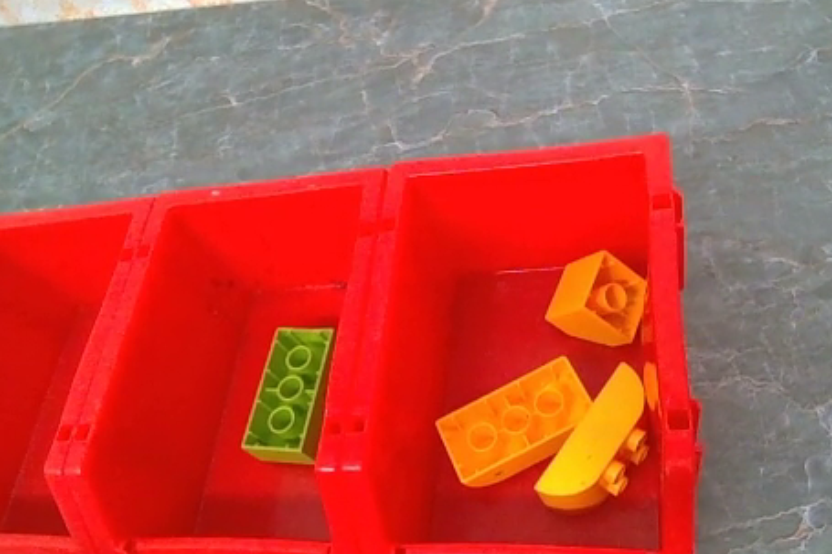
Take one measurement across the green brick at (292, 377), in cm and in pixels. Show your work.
Actual span ≈ 6.8 cm
Opposite edges: (275, 462), (302, 328)
Span in the image = √((302 - 275)² + (462 - 328)²) = 137 px
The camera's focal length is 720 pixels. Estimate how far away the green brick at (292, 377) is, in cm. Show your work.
Depth = focal length × actual span / span in the image = 720 × 6.8 / 137 = 35.7 cm
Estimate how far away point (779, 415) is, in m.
0.304
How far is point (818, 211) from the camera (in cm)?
34.2
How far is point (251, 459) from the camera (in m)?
0.354
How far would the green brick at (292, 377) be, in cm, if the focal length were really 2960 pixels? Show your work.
Depth = focal length × actual span / span in the image = 2960 × 6.8 / 137 = 146.9 cm
